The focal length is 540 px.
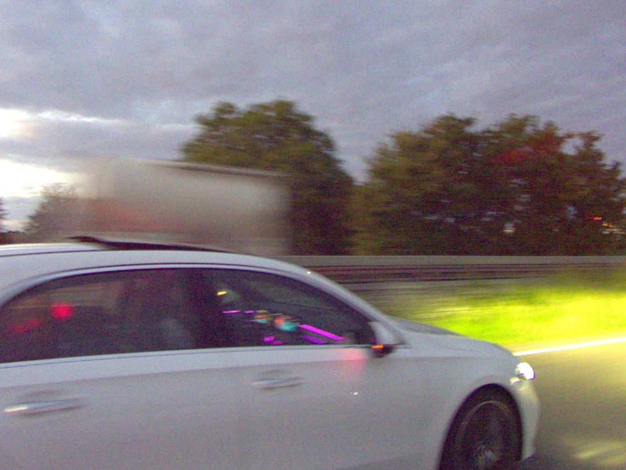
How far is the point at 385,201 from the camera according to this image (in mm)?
29641

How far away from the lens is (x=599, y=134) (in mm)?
38656

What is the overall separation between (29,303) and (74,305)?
0.18 metres

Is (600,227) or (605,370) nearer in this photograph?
(605,370)

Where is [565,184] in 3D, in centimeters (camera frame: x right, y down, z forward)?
(1521, -292, 3412)

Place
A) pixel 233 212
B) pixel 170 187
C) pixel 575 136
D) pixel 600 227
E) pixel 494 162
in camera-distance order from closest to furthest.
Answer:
pixel 170 187
pixel 233 212
pixel 494 162
pixel 575 136
pixel 600 227

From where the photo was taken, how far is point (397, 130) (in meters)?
28.4

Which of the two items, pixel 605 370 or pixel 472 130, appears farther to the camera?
pixel 472 130

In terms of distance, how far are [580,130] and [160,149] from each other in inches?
1323

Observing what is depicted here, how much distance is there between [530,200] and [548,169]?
208 centimetres

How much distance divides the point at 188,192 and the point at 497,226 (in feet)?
76.6

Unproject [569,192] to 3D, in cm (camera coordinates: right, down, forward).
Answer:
(1558, -248, 3439)

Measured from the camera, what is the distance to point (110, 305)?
211 cm

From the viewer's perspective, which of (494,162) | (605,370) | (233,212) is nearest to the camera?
(605,370)

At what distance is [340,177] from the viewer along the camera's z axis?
3109 cm

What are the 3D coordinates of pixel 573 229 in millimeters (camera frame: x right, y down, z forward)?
(19229, -391, 41700)

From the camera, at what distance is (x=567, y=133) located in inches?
1348

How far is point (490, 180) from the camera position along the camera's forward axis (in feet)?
103

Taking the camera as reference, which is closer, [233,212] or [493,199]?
[233,212]

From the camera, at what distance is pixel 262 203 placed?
16.2 m

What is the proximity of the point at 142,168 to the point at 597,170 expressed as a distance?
33207mm

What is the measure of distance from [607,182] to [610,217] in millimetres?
2438

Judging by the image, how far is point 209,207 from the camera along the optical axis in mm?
15218
